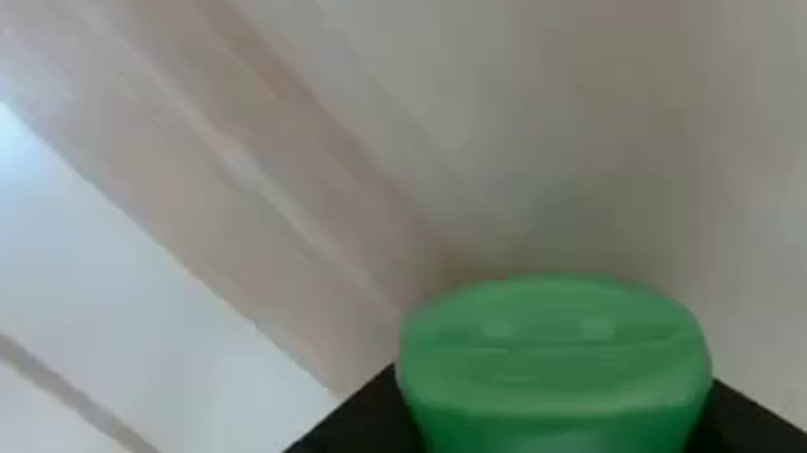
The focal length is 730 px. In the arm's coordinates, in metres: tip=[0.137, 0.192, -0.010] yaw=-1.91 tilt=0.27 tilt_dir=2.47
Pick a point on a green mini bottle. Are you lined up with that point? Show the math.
Green mini bottle: pixel (552, 366)
Spot straight below the gripper: (541, 380)
Error right in the image ≈ 0.001 m
Error up in the image ≈ 0.022 m
Image right, in the arm's axes = (cos(yaw), sin(yaw)) = (cos(-1.91), sin(-1.91)) = (-0.333, -0.943)
Image up, in the arm's axes = (-sin(yaw), cos(yaw)) = (0.943, -0.333)
Move = error right × image right + error up × image up = 0.001 × (-0.333, -0.943) + 0.022 × (0.943, -0.333) = (0.020, -0.008) m
New position = tip + move = (0.137, 0.192) + (0.020, -0.008) = (0.157, 0.184) m
Length of the move = √(0.020² + (-0.008)²) = 0.022 m
Lined up (within 0.02 m)? 0.022 ≥ 0.02, so no
